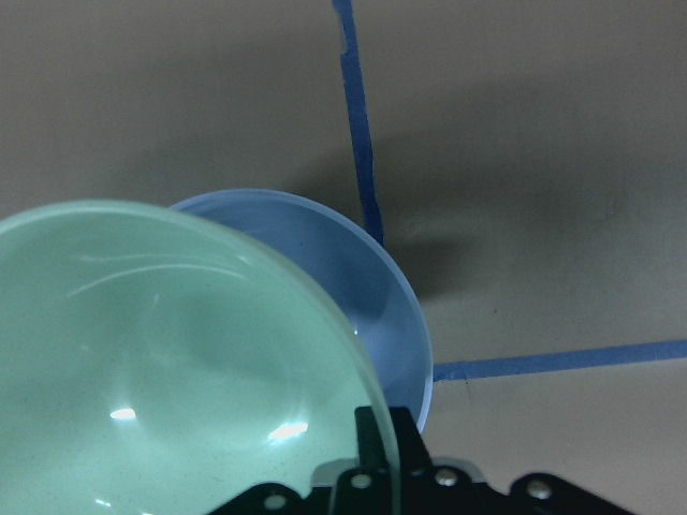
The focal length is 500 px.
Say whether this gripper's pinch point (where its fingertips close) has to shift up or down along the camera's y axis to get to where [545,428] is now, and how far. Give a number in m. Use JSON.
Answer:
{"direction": "down", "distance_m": 0.035}

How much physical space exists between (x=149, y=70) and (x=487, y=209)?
0.643 ft

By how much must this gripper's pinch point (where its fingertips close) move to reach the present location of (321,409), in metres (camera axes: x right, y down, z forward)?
(-0.022, -0.001, 0.029)

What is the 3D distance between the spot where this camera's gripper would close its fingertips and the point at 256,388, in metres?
0.06

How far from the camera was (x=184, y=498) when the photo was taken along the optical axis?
0.19 m

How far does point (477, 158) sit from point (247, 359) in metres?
0.15

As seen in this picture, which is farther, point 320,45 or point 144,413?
point 320,45

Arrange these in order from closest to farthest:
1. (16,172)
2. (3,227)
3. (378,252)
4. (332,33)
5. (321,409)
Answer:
(3,227)
(321,409)
(378,252)
(332,33)
(16,172)

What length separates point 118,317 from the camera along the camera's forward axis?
7.45 inches

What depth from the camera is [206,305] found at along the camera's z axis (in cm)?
19.0

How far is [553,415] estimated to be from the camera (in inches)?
10.65

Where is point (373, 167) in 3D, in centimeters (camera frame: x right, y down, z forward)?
(1.4, -4.9, 26.4)

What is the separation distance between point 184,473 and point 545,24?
0.865ft

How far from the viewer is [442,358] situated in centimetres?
27.3

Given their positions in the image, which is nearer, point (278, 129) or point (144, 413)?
point (144, 413)

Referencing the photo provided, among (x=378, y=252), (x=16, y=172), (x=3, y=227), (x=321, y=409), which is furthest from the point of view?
(x=16, y=172)

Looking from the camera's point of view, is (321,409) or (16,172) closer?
(321,409)

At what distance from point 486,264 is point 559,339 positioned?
0.06 metres

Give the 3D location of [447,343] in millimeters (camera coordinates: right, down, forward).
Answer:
(55, 46, 272)

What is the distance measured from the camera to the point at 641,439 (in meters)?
0.27

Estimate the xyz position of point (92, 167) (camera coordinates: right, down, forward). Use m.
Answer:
(-0.142, -0.051, 0.279)

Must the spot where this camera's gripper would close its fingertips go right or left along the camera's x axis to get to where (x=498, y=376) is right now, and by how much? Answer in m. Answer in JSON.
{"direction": "right", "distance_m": 0.070}

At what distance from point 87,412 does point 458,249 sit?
7.35 inches

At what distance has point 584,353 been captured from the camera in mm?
265

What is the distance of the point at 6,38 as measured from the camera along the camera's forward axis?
0.901 feet

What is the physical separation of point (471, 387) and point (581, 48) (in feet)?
0.60

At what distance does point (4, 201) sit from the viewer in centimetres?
28.7
